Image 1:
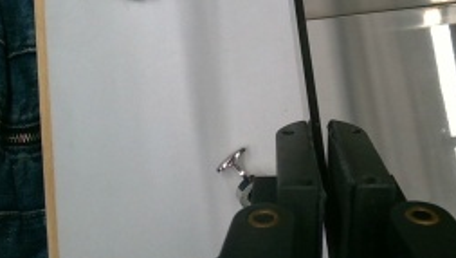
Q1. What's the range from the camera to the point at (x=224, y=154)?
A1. I'd estimate 20.0 centimeters.

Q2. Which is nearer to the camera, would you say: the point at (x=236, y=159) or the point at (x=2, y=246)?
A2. The point at (x=236, y=159) is closer to the camera.

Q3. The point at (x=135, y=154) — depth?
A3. The camera is 20.8 centimeters from the point at (x=135, y=154).

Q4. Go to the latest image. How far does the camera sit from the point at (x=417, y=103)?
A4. About 18.6 centimeters from the camera.

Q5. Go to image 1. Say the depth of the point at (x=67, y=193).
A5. Maybe 21.2 centimeters.

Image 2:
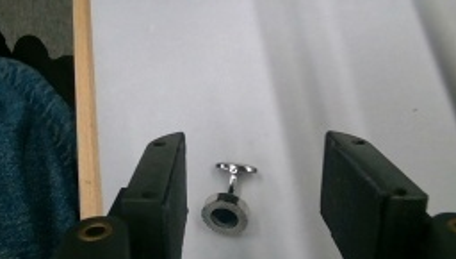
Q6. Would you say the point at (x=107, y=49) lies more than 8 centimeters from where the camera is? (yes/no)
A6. Yes

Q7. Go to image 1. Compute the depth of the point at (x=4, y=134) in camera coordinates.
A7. 26.4 centimeters or so.

